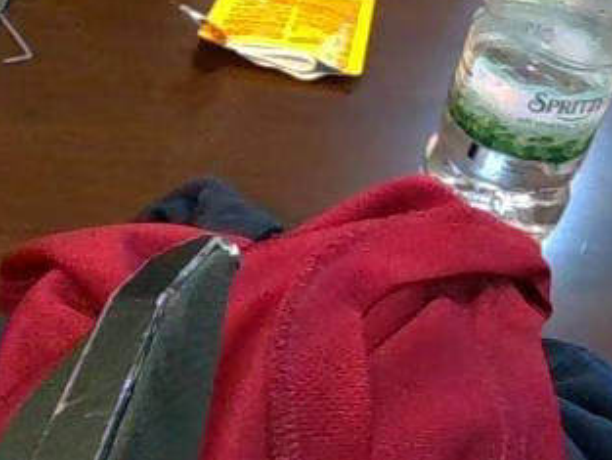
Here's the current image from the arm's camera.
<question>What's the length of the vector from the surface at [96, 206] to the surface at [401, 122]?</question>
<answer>20.8 centimeters.</answer>
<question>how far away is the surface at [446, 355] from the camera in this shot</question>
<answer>23.0 centimeters.</answer>
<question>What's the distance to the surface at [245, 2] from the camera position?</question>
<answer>61.5 centimeters.</answer>
